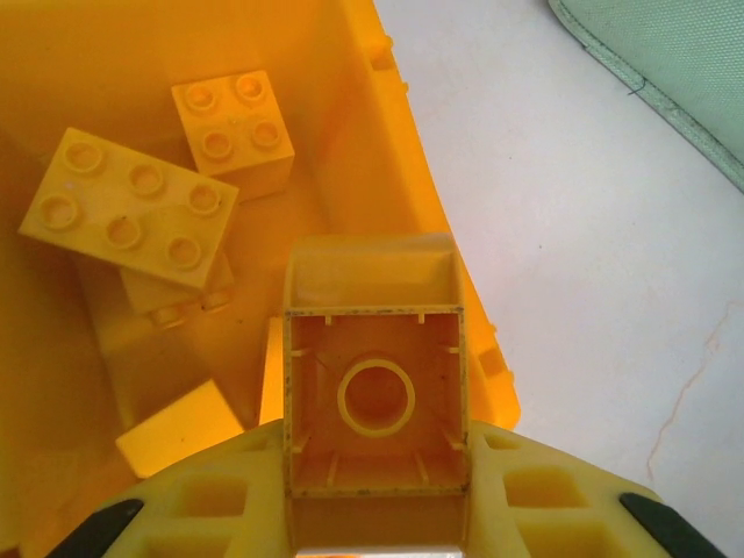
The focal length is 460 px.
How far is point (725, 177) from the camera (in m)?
0.263
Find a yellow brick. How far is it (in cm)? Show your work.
Pixel: (114, 204)
Edges: (43, 179), (220, 243)
Size in the image = √((220 - 43)² + (243 - 179)²) = 188 px
True size ≈ 4.9 cm
Depth = focal length × true size / size in the image = 460 × 4.9 / 188 = 12.0 cm
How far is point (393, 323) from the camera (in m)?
0.083
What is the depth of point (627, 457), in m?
0.222
